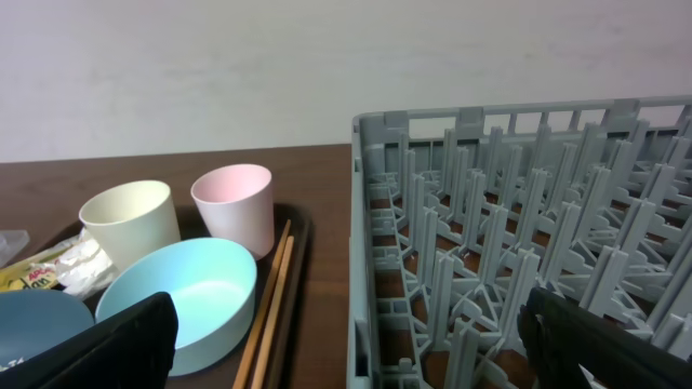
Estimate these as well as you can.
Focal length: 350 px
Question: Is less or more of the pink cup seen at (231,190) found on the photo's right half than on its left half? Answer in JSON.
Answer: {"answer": "less"}

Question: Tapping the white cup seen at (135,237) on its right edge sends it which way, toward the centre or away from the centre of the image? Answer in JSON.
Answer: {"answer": "away from the centre"}

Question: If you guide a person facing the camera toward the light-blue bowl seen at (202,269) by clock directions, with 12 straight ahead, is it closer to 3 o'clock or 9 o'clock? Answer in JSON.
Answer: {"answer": "3 o'clock"}

